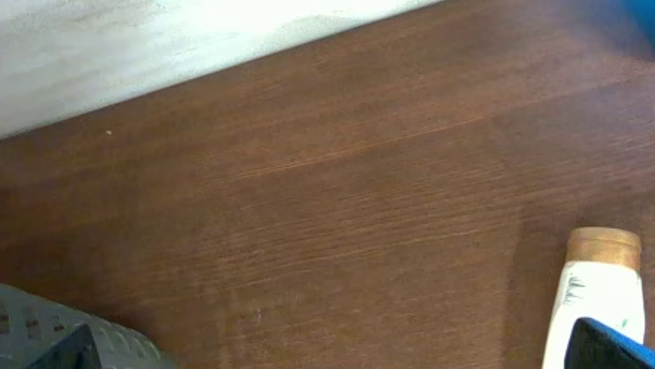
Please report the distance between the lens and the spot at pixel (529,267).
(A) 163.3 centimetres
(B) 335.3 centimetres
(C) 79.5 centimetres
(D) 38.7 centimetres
D
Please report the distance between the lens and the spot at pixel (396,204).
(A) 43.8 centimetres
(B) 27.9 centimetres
A
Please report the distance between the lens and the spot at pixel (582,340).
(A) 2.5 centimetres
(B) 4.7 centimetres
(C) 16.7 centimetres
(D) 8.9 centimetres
D
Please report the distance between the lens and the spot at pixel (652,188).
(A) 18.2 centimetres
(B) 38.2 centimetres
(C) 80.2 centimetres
B
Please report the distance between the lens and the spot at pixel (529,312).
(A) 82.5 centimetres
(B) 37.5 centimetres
B
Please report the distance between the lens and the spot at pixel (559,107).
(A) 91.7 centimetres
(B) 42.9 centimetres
B
